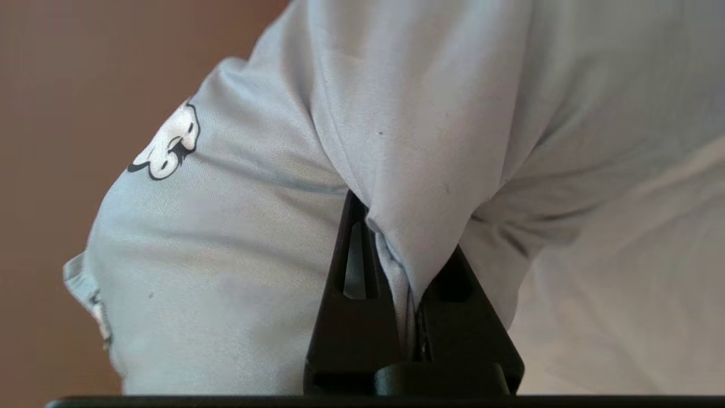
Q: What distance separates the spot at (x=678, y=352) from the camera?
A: Approx. 24.2 cm.
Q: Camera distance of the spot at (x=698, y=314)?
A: Approx. 24.1 cm.
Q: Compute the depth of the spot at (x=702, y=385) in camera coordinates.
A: Approx. 23.2 cm.
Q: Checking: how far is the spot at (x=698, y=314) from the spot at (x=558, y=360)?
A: Approx. 9.4 cm.
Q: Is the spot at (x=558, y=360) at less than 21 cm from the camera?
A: No.
